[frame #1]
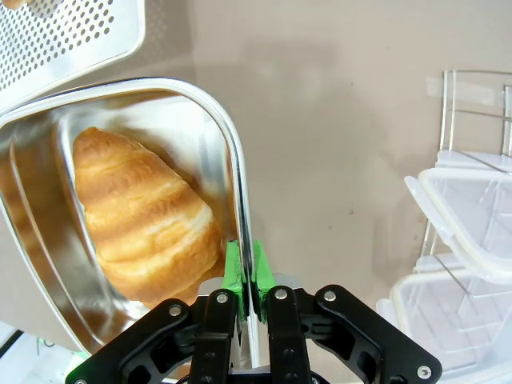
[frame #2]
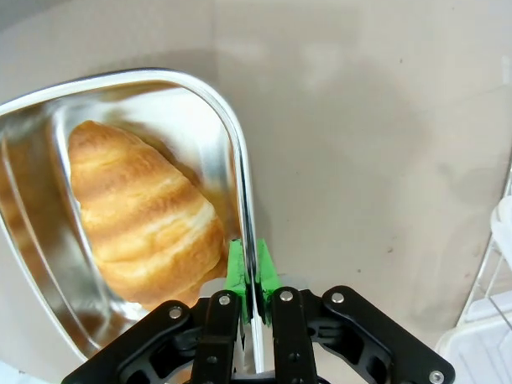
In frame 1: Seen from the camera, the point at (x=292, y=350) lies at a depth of eight centimetres.
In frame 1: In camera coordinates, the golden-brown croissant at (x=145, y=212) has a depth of sixteen centimetres.
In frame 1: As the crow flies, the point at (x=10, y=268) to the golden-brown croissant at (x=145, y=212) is forty-six centimetres.
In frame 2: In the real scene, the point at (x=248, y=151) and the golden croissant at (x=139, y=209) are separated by seven centimetres, point to point.
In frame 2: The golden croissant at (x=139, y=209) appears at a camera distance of fifteen centimetres.
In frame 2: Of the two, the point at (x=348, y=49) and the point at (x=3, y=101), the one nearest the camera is the point at (x=348, y=49).
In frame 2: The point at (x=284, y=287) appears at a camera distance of eleven centimetres.
